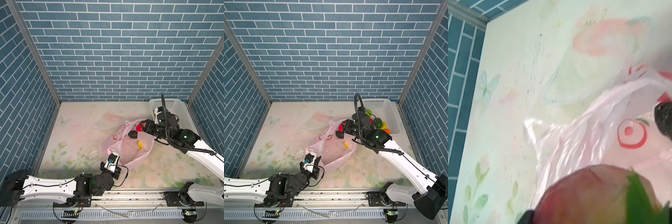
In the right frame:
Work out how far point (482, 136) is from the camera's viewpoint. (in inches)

Approx. 27.3in

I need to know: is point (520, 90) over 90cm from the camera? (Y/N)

N

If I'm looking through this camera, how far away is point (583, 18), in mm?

Approx. 520mm

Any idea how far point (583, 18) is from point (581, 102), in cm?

Approx. 18.1cm

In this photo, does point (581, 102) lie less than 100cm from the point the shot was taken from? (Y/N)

Y

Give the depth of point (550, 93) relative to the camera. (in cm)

Approx. 54.5cm

